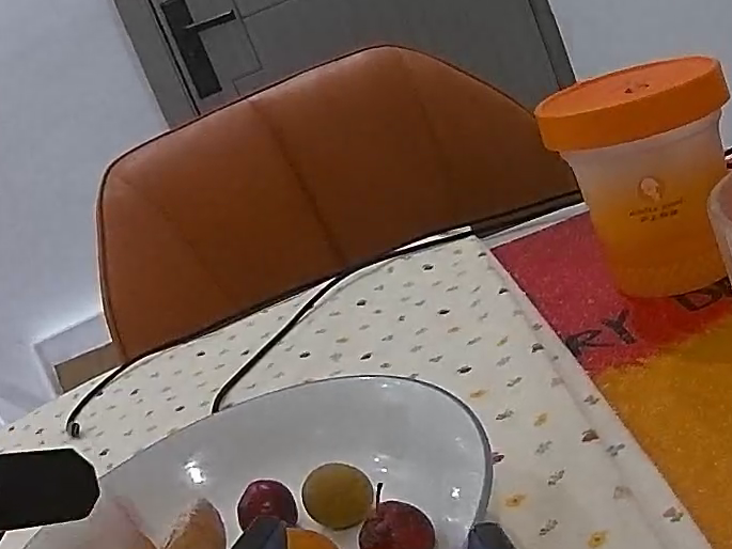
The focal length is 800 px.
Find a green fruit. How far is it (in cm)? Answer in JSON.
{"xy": [336, 491], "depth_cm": 29.7}
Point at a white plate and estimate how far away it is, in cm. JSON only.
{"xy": [413, 439], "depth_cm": 30.4}
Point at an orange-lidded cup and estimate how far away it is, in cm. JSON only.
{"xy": [638, 140], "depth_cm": 34.8}
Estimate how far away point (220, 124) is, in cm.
77.3
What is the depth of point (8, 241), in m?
1.713
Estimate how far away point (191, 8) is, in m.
1.574
